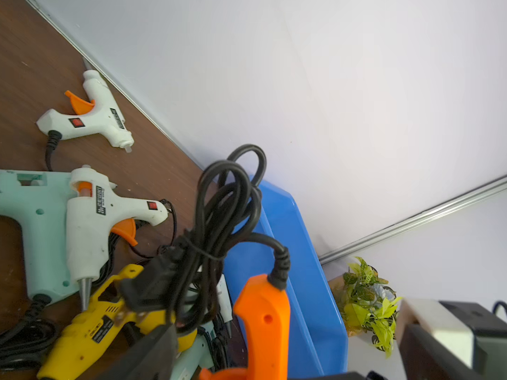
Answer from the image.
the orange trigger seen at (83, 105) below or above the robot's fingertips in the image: Above
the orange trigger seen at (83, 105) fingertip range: 37.2 centimeters
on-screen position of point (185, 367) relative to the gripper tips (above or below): Below
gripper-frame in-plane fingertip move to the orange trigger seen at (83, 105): 26.1 centimeters left, 4.5 centimeters up
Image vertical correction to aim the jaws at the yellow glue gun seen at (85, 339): Down
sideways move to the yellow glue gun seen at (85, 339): 16.2 centimeters left
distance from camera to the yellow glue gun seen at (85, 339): 19.2 centimeters
